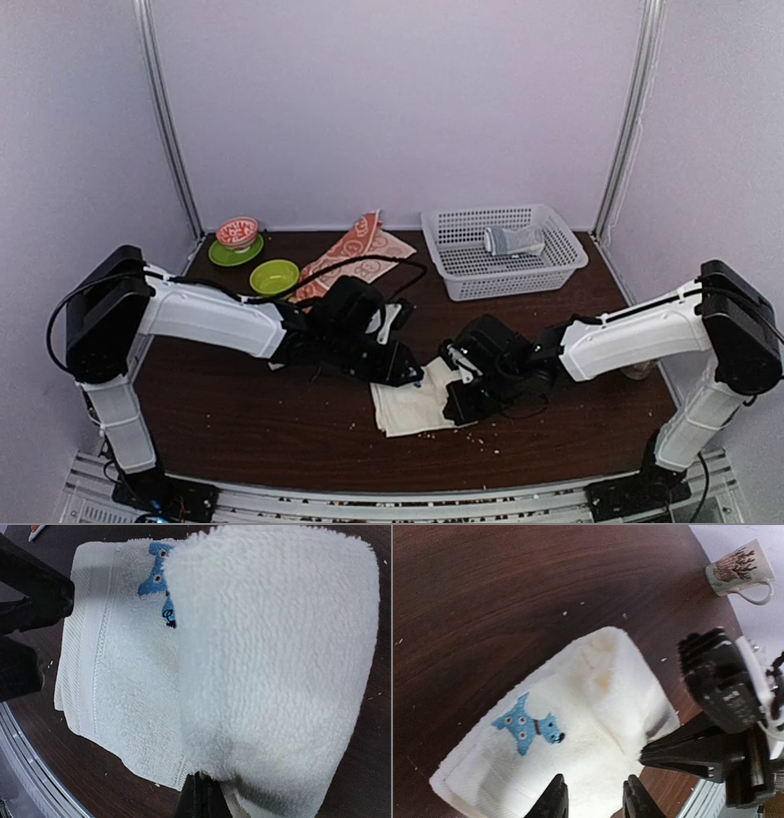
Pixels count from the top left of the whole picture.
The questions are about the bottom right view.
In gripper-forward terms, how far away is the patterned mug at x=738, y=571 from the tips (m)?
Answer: 0.287 meters
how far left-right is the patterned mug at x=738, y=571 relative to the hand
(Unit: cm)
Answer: 27.3 centimeters to the right
